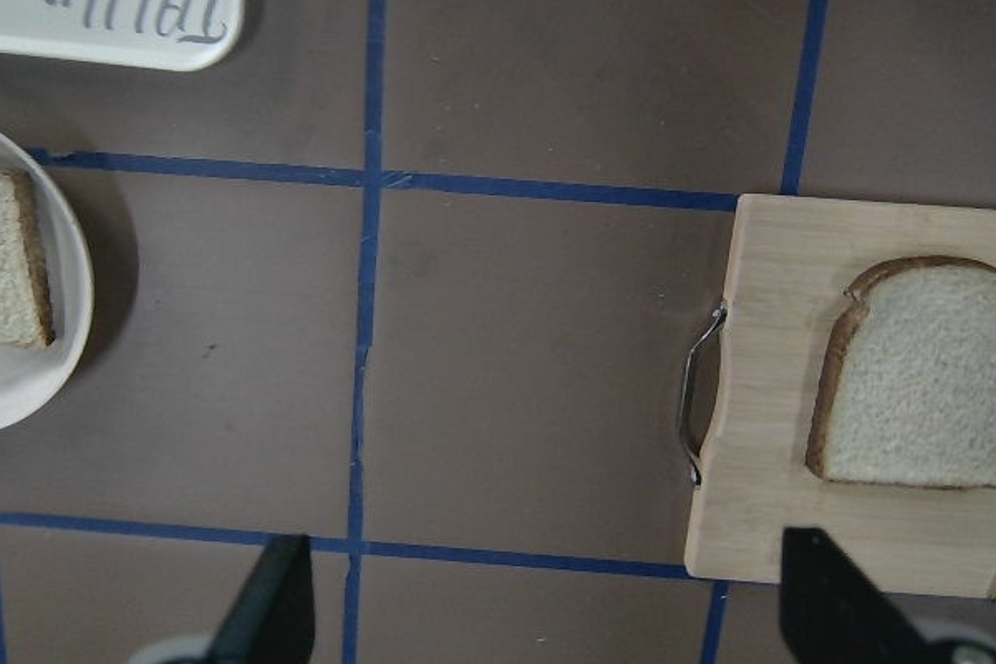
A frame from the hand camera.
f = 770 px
how far is the plate at 0,384 away from the gripper tips
Tell me briefly.
Something like 44.3 centimetres.
Find the left/right offset of the bread at 913,401 relative to the tips of the gripper. Tell me briefly.
23.1 centimetres right, approximately.
depth of the bread at 913,401
Tell me briefly.
Its depth is about 43.4 centimetres.
